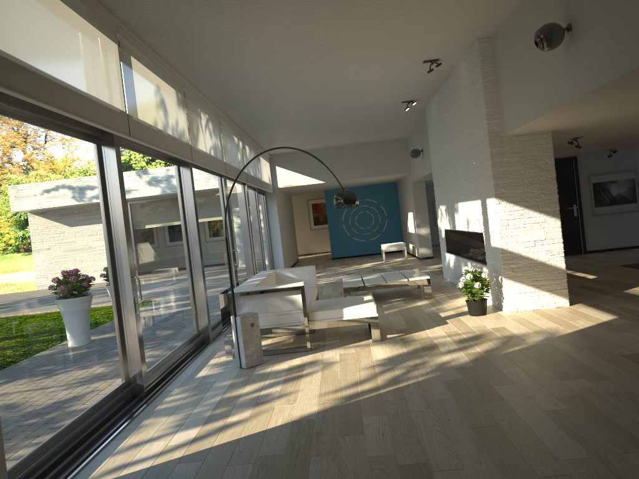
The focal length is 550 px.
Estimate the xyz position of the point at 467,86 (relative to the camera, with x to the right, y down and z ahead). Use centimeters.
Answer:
(180, -178, 673)

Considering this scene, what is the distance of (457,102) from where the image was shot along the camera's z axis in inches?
290

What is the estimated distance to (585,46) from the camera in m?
3.96

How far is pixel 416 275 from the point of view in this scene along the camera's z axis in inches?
317

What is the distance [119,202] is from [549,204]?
4464 millimetres

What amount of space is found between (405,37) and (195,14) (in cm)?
228

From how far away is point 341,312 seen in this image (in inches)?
215

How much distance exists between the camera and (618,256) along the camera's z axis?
33.2 ft

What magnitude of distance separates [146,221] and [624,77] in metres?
3.97

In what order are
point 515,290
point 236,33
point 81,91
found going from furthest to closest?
point 515,290, point 236,33, point 81,91

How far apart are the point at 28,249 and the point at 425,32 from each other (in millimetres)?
4286

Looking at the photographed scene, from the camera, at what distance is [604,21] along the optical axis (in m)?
3.65

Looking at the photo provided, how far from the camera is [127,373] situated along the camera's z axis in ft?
14.6

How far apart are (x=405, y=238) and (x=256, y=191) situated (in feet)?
20.6

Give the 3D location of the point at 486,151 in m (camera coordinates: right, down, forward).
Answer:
(1.88, -0.91, 6.24)

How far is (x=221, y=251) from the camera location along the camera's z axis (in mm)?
7640

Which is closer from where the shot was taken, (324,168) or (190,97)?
(190,97)

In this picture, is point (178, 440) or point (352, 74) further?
point (352, 74)

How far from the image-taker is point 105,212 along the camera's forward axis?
14.4 feet

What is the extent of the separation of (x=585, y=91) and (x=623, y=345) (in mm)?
2006

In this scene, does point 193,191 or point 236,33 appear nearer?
point 236,33

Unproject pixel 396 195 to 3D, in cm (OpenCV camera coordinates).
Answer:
(240, -115, 1725)

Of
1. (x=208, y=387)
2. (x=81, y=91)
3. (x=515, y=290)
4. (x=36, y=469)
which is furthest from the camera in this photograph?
(x=515, y=290)
